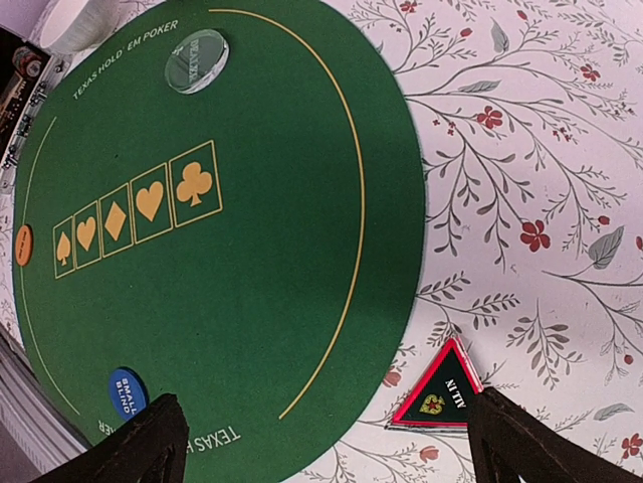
Camera-to-spot at pixel [255, 352] range (centimetres)? Roughly is fine. Leave out the unit.

21

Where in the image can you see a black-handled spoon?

Not found

How far does the spot at pixel [211, 328] lie from the point of view of this shot (centimetres)? Roughly is fine. Leave out the unit.

22

Find the red-black triangle and give the pixel.

[439, 390]

